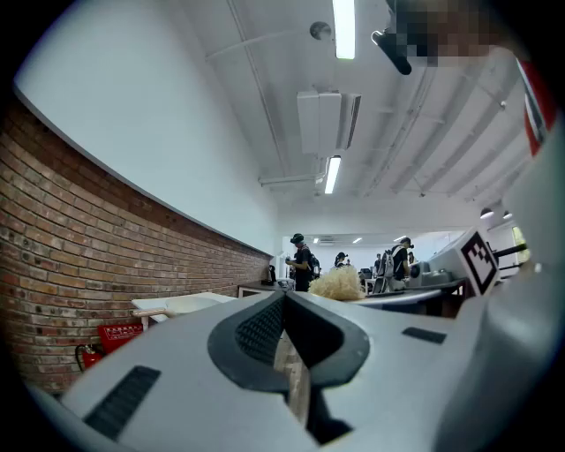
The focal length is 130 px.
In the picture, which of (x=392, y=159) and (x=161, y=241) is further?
(x=392, y=159)

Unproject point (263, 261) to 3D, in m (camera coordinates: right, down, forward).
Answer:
(-0.485, 0.919, 3.301)

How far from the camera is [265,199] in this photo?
10.097 feet

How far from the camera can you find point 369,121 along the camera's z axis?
69.45 inches

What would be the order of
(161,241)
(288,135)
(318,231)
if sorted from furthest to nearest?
(318,231)
(288,135)
(161,241)

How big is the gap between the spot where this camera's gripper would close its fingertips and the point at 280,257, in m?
4.024

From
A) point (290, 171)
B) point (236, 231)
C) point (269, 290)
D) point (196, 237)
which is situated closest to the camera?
point (196, 237)

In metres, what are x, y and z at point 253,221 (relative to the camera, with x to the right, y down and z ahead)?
(-0.531, -0.084, 2.422)

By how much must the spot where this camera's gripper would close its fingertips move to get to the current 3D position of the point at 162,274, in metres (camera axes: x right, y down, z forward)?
(-0.973, 0.338, 0.717)

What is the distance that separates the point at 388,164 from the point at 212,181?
11.998 ft

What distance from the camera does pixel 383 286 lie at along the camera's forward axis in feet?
5.938

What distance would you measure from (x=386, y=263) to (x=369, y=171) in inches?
93.53

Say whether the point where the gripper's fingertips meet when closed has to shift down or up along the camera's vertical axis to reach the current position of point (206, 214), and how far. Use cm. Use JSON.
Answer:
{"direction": "up", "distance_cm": 16.0}

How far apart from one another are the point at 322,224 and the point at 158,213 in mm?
3786

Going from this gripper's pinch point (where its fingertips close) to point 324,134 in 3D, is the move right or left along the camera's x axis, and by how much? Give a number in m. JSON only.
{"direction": "right", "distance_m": 0.576}

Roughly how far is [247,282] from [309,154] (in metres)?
2.836

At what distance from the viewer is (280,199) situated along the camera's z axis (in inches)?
161.73

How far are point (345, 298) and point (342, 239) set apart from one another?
16.377 ft

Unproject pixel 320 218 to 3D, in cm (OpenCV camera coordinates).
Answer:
(114.3, -22.0, 398.0)

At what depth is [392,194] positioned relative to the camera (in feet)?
12.407

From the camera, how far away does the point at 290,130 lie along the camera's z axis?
6.781 ft

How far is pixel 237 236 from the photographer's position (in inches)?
71.92

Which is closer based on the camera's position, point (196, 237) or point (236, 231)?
point (196, 237)

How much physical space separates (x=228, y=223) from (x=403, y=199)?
5419 millimetres

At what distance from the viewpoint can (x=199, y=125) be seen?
3.286ft

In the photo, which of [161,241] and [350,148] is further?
[350,148]

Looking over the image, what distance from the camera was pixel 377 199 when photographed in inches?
151.35
